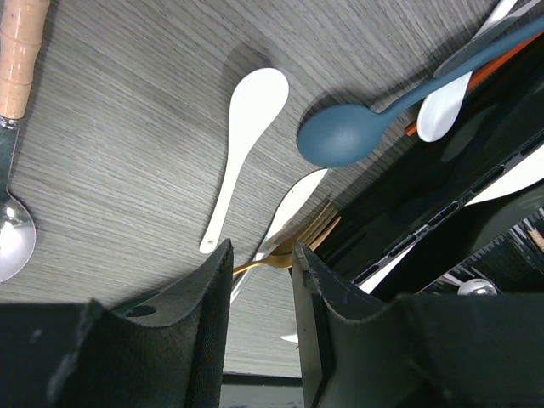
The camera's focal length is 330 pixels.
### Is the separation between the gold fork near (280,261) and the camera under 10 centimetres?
no

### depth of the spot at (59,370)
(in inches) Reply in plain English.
The spot at (59,370) sits 1.2 inches from the camera.

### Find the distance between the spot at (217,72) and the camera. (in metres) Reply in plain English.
Measured from the camera, the spot at (217,72) is 0.146 metres away.

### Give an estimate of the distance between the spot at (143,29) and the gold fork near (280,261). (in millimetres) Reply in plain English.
The gold fork near (280,261) lies at a distance from the spot at (143,29) of about 152 millimetres.

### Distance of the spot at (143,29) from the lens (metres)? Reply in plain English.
The spot at (143,29) lies at roughly 0.127 metres from the camera.

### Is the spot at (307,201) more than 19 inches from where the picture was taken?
no

